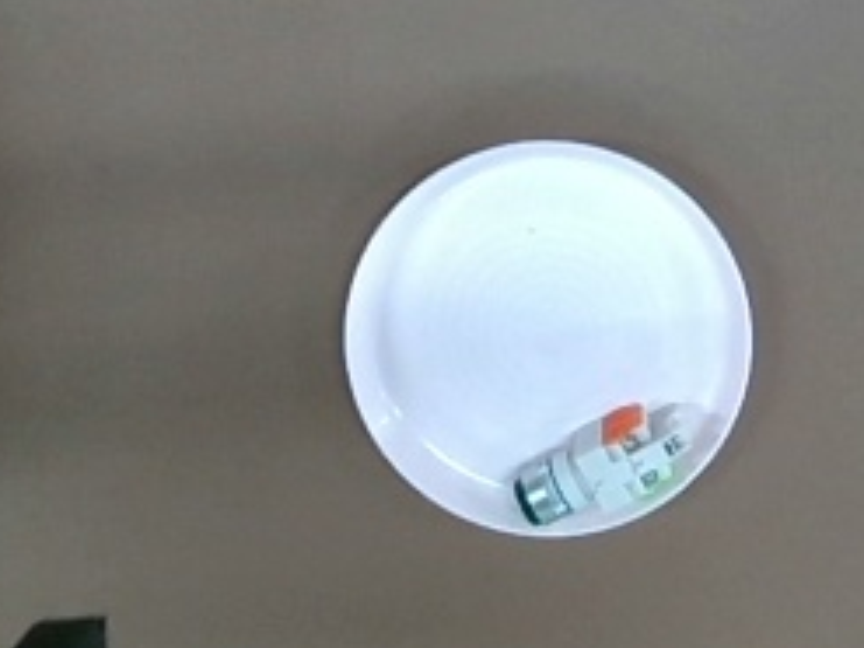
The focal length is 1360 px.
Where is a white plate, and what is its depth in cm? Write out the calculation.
Location: (547, 281)
Edge pixels: (348, 338), (750, 338)
Size in the image = 750 - 348 = 402 px
Physical size ≈ 18.4 cm
Depth = focal length * physical size / size in the image = 1360 * 18.4 / 402 = 62.2 cm
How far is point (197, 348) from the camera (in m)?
0.636
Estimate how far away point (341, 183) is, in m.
0.625
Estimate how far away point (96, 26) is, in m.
0.616
